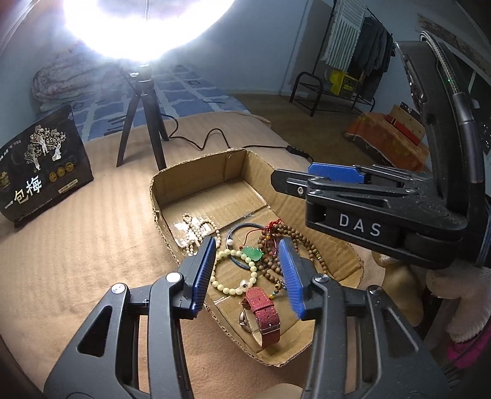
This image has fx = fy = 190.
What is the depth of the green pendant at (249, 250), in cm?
25.3
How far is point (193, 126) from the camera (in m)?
0.448
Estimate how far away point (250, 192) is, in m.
0.315
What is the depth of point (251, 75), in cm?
162.0
